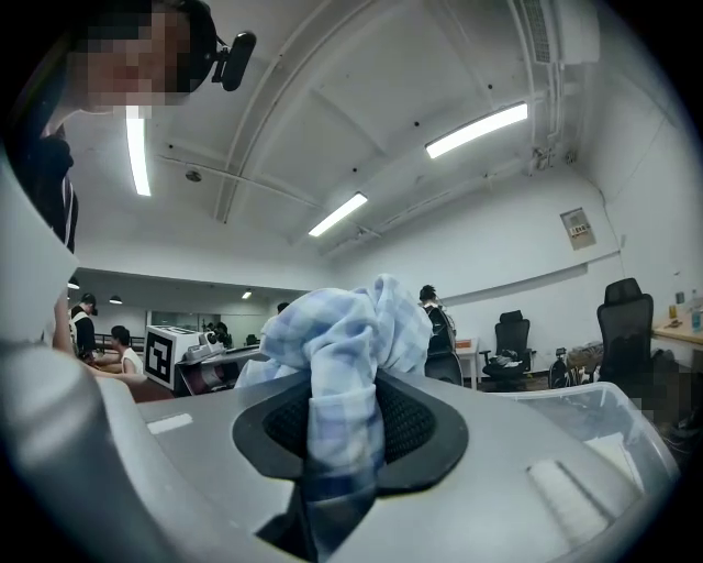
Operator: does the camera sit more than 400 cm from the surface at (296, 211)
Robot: no
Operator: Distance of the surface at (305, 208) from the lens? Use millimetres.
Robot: 2928 mm
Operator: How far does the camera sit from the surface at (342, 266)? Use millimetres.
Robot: 4466 mm
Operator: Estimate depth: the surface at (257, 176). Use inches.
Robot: 79.9 in
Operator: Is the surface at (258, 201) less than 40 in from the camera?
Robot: no
